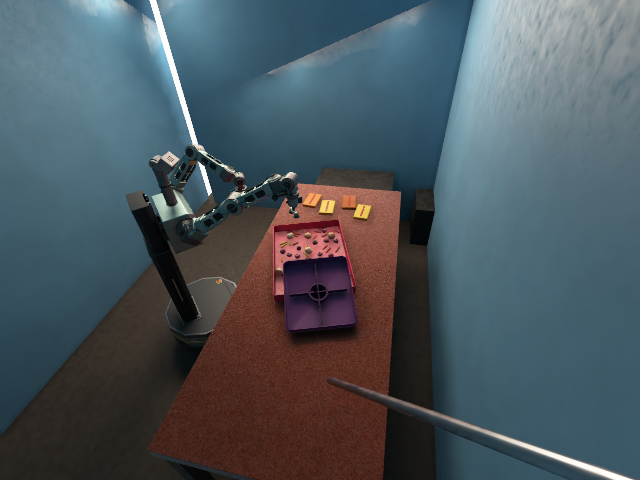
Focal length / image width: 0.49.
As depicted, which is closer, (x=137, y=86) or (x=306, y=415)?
(x=306, y=415)

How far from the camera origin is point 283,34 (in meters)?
2.68

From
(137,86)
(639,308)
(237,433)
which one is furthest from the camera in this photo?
(137,86)

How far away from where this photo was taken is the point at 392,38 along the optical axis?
253.3 centimetres

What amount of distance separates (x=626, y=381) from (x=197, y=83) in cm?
350.6

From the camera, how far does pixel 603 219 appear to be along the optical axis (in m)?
0.66

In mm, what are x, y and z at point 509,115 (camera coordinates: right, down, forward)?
(743, -488, 1284)

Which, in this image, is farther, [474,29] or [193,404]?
[474,29]

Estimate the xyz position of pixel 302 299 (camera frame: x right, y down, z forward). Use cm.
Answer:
(-9.8, 33.2, 182.4)

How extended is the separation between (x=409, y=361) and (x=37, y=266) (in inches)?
102.12

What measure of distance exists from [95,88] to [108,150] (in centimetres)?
44.6

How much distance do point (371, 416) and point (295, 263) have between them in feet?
2.96

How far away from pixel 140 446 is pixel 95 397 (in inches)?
20.84

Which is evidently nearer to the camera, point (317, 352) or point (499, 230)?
point (499, 230)

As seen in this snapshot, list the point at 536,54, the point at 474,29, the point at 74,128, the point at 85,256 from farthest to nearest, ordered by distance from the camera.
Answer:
the point at 85,256
the point at 74,128
the point at 474,29
the point at 536,54

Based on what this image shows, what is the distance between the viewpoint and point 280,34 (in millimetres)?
2685

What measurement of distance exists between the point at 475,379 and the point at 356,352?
0.54 m

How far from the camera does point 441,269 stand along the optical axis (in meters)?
2.35

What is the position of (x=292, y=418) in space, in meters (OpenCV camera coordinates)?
(-0.118, 0.763, 1.400)

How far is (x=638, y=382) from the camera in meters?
0.53

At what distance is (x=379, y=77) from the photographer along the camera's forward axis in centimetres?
272.8

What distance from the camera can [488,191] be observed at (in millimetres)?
1444

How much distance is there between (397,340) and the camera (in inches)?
96.76
